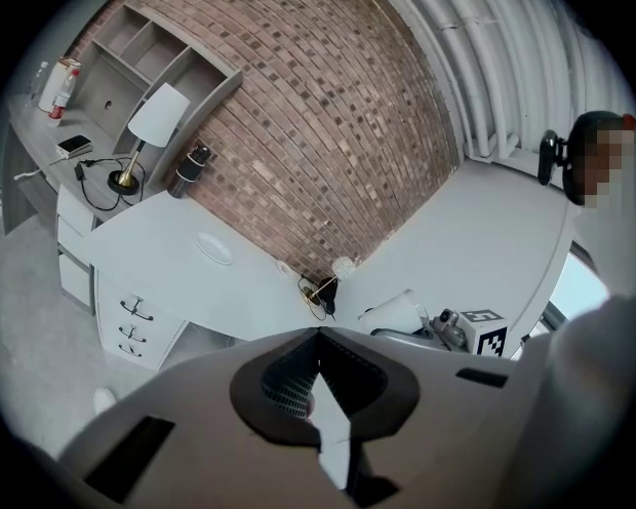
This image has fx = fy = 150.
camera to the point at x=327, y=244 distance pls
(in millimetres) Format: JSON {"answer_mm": 1072}
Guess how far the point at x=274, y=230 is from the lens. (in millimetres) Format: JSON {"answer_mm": 884}
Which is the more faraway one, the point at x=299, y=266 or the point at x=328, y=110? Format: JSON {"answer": "point at x=299, y=266"}
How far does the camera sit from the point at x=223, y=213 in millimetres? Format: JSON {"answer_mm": 733}
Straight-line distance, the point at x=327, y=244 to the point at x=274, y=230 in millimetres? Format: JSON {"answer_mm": 381}
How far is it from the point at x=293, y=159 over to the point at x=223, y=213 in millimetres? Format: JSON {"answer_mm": 467}
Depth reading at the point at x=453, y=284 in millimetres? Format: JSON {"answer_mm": 811}
